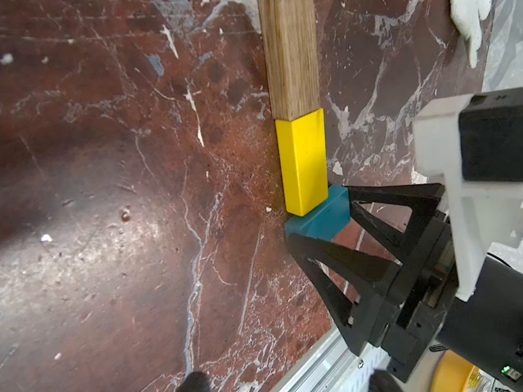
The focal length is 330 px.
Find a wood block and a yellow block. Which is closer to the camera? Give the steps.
Wood block: at (287, 8), depth ≈ 16.7 cm
Yellow block: at (303, 157), depth ≈ 20.3 cm
Comparison: 16.7 < 20.3
Answer: wood block
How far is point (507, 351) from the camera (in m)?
0.168
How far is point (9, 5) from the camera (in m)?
0.102
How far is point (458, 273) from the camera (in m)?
0.172
